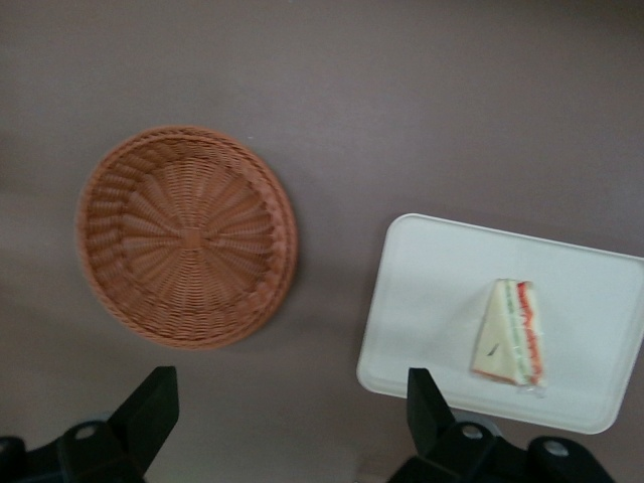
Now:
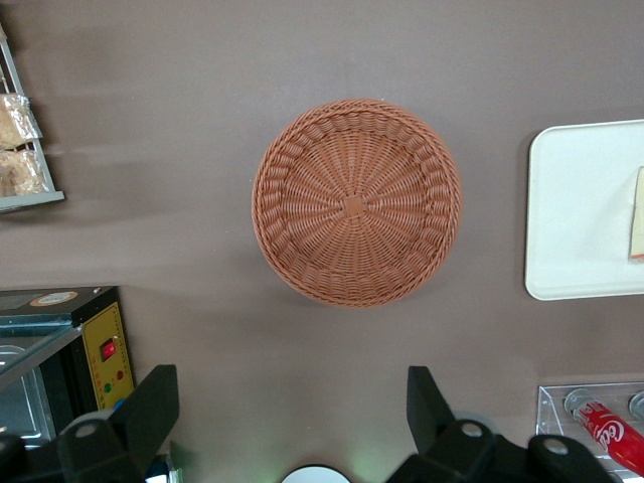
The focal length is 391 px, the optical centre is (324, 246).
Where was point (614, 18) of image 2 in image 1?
[493, 125]
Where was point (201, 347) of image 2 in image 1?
[6, 343]
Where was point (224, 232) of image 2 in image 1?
[60, 228]
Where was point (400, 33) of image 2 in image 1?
[282, 77]
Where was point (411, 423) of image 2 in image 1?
on the gripper
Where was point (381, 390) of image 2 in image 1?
[188, 442]
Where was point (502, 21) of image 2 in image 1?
[386, 95]
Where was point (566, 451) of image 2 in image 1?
on the gripper
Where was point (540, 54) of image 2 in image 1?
[418, 138]
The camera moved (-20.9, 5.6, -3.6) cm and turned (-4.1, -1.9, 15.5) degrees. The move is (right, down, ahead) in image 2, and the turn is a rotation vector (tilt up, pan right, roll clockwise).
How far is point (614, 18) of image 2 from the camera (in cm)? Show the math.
In image 1: (493, 125)
Lens distortion: small
Without the rotation = (493, 125) rotated by (4.1, 1.9, -15.5) degrees = (469, 47)
Parallax in x = 469 - 614 = -145 px
Pixels from centre = 469 - 324 = 145 px
Depth = (focal length * move right - pixels from centre * move ahead) / parallax = (391 * (-20.9) - 145 * (-3.6)) / (-145) = (-8171.9 - (-522)) / (-145) = -7649.9 / (-145) = 52.8 cm
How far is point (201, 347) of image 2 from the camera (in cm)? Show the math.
In image 1: (6, 343)
Lens distortion: small
Without the rotation = (6, 343) rotated by (4.1, 1.9, -15.5) degrees = (65, 388)
Parallax in x = 65 - 201 = -136 px
Pixels from centre = 65 - 324 = -259 px
Depth = (focal length * move right - pixels from centre * move ahead) / parallax = (391 * (-20.9) - (-259) * (-3.6)) / (-136) = (-8171.9 - 932.4) / (-136) = -9104.3 / (-136) = 66.9 cm
